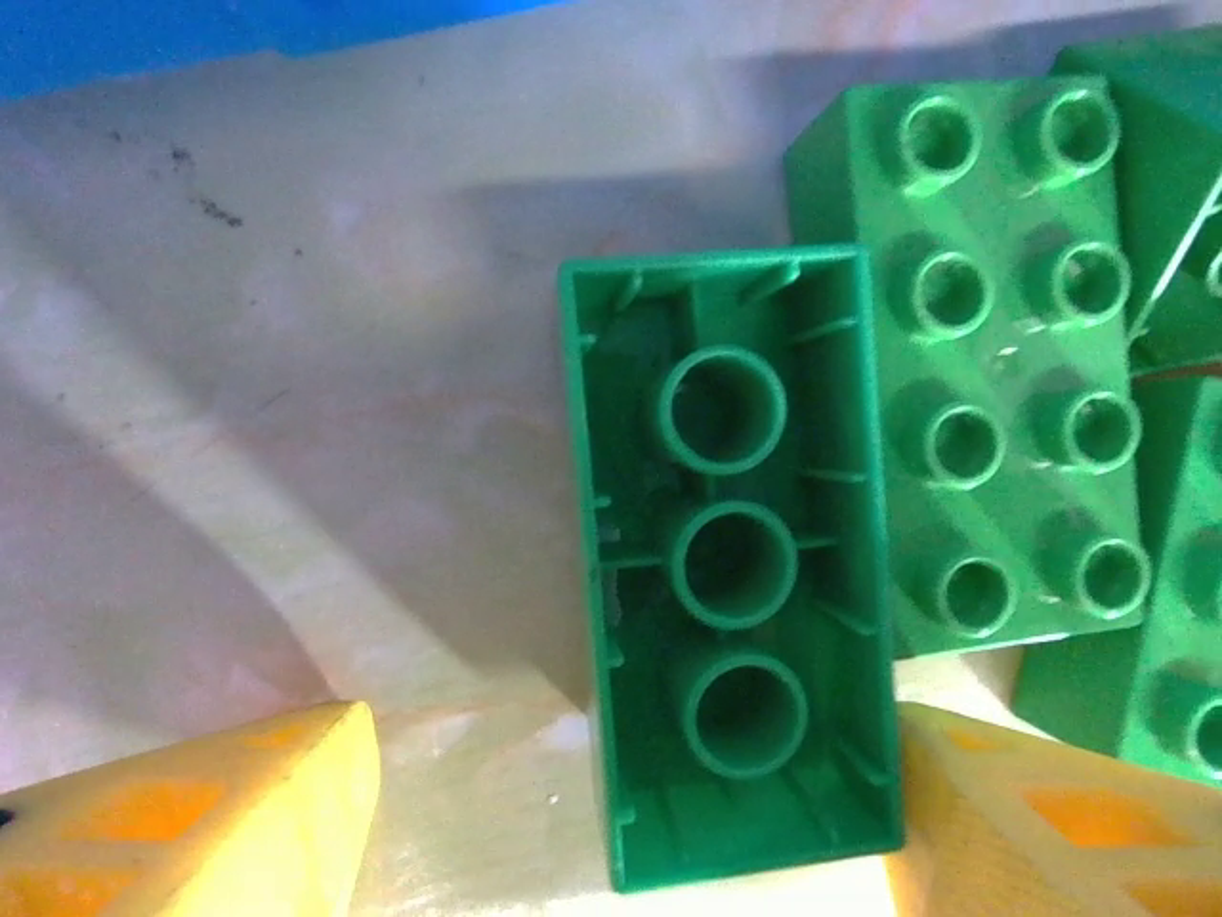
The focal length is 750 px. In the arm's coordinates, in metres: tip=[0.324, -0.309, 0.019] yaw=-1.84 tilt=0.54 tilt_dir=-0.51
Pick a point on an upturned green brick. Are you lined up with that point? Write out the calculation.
Upturned green brick: at (736, 564)
Spot straight below the gripper: (619, 692)
Error right in the image ≈ 0.013 m
Error up in the image ≈ 0.017 m
Image right, in the arm's axes = (cos(yaw), sin(yaw)) = (cos(-1.84), sin(-1.84)) = (-0.266, -0.964)
Image up, in the arm's axes = (-sin(yaw), cos(yaw)) = (0.964, -0.266)
Move = error right * image right + error up * image up = 0.013 * (-0.266, -0.964) + 0.017 * (0.964, -0.266) = (0.013, -0.017) m
New position = tip + move = (0.324, -0.309) + (0.013, -0.017) = (0.337, -0.326) m
Distance to move = sqrt(0.013^2 + (-0.017)^2) = 0.021 m
Lined up (within 0.02 m)? 0.021 >= 0.02, so no
